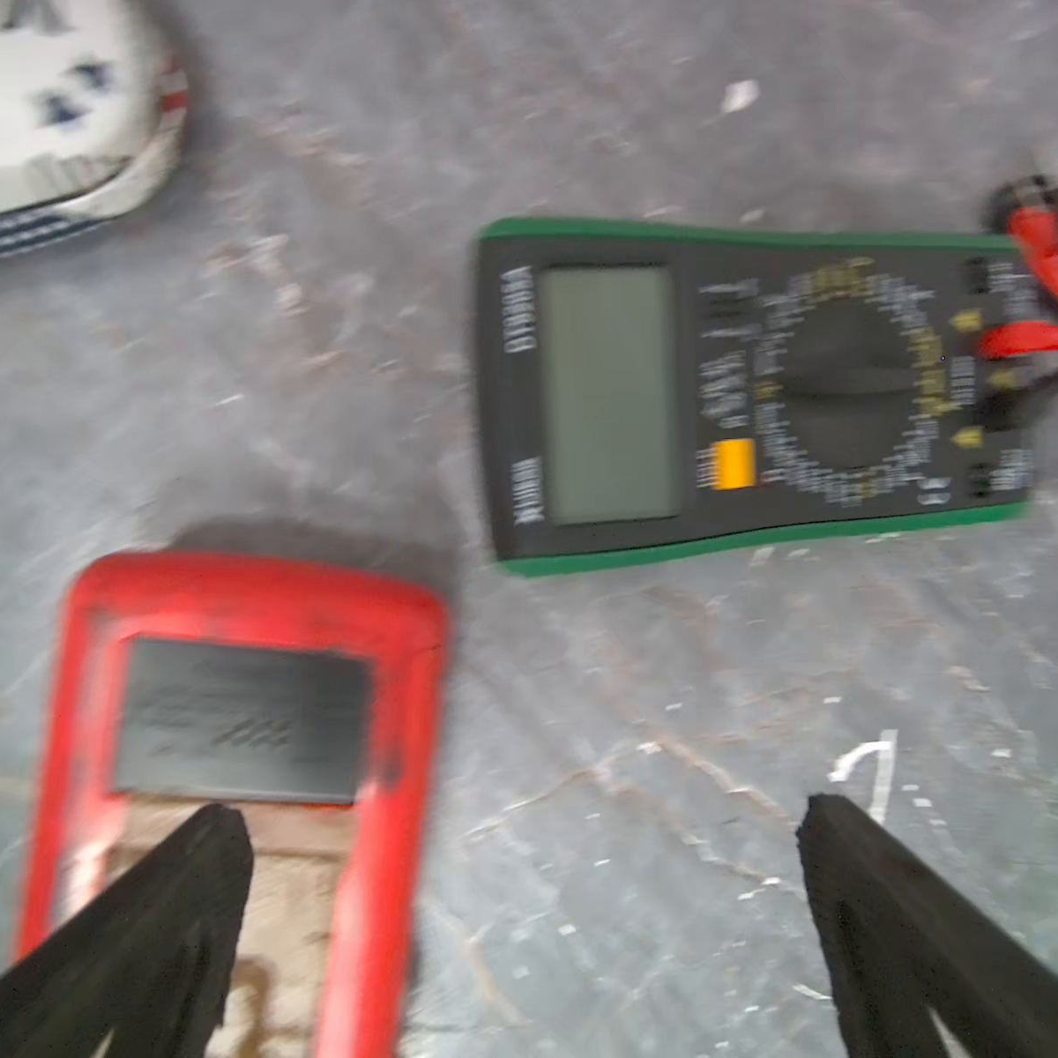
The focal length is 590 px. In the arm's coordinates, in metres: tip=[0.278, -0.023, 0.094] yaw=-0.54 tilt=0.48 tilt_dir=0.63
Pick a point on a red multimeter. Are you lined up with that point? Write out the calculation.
Red multimeter: at (247, 677)
Where the gripper would land: (469, 676)
Offset right in the image ≈ -0.054 m
Offset up in the image ≈ 0.013 m
Image right, in the arm's axes = (cos(yaw), sin(yaw)) = (cos(-0.54), sin(-0.54)) = (0.858, -0.514)
Image up, in the arm's axes = (-sin(yaw), cos(yaw)) = (0.514, 0.858)
Move = offset right · image right + offset up · image up = -0.054 · (0.858, -0.514) + 0.013 · (0.514, 0.858) = (-0.040, 0.039) m
Target = tip + move = (0.278, -0.023) + (-0.040, 0.039) = (0.238, 0.016) m
Distance to move = √((-0.040)² + 0.039²) = 0.056 m
Lined up (within 0.02 m)? 0.056 ≥ 0.02, so no
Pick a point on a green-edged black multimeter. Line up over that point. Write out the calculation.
Green-edged black multimeter: at (734, 387)
Where the gripper would land: (469, 676)
Offset right in the image ≈ 0.069 m
Offset up in the image ≈ 0.079 m
Image right, in the arm's axes = (cos(yaw), sin(yaw)) = (cos(-0.54), sin(-0.54)) = (0.858, -0.514)
Image up, in the arm's axes = (-sin(yaw), cos(yaw)) = (0.514, 0.858)
Move = offset right · image right + offset up · image up = 0.069 · (0.858, -0.514) + 0.079 · (0.514, 0.858) = (0.100, 0.032) m
Target = tip + move = (0.278, -0.023) + (0.100, 0.032) = (0.378, 0.009) m
Distance to move = √(0.100² + 0.032²) = 0.105 m
Lined up before moving (within 0.02 m)? 0.105 ≥ 0.02, so no
